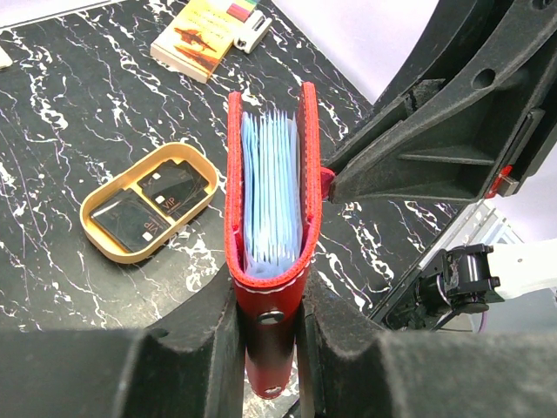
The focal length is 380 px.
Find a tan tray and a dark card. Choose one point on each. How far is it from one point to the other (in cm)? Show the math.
Tan tray: pixel (175, 151), depth ≈ 56.4 cm
Dark card: pixel (126, 218), depth ≈ 49.6 cm
Difference across the image ≈ 10.8 cm
Depth difference = 56.4 - 49.6 = 6.8 cm
Distance = √(difference across the image² + depth difference²) = √(10.8² + 6.8²) = 12.8 cm
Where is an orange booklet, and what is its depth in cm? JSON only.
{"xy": [191, 47], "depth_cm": 66.4}
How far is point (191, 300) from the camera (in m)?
0.093
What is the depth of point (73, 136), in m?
0.541
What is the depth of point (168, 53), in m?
0.643
